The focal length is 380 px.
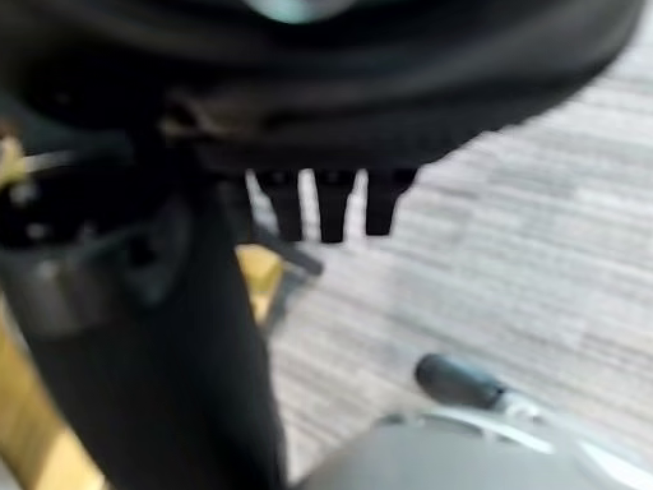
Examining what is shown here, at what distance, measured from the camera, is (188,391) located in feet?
0.19

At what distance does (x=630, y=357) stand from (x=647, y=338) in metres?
0.03

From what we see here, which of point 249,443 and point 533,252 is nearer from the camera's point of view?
point 249,443

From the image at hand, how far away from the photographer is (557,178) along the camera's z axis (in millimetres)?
502

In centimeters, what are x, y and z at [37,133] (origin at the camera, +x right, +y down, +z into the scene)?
(-4.1, -1.6, 5.5)

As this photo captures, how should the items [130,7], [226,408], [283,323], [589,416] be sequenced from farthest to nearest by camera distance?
[283,323] > [589,416] > [226,408] > [130,7]

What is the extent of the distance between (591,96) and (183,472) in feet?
2.04

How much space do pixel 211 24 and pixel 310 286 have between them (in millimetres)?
586

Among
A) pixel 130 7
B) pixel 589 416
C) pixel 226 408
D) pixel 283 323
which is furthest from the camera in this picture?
pixel 283 323

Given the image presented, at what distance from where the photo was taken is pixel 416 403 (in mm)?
532

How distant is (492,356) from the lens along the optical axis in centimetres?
49.7

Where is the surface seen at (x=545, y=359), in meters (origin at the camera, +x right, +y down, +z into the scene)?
(0.268, 0.140, 0.472)

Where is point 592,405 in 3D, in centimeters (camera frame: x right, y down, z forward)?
(30.8, 18.5, 44.4)

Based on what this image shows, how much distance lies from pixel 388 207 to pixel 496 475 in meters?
0.09

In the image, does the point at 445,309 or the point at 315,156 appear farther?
the point at 445,309

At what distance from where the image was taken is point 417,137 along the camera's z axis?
6.4cm

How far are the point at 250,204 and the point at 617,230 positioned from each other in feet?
1.69

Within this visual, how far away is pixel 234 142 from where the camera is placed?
0.06 m

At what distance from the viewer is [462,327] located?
0.52m

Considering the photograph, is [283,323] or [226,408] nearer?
[226,408]

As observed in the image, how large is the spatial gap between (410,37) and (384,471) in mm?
83

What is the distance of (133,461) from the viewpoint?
0.06 m

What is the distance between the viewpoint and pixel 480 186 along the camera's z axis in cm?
53.9
